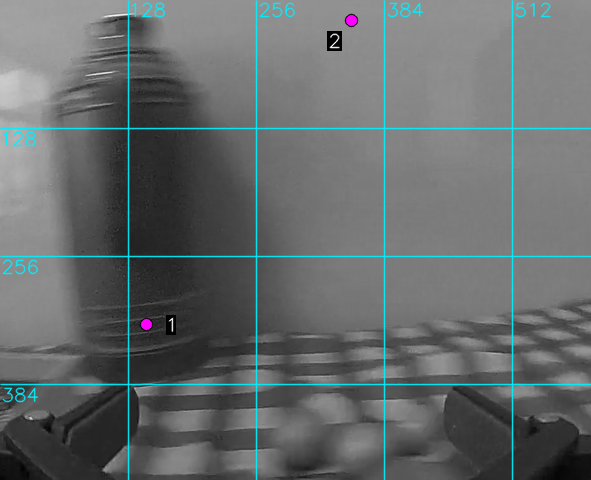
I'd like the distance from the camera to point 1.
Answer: 413 millimetres
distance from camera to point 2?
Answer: 539 millimetres
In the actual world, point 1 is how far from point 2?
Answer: 424 millimetres
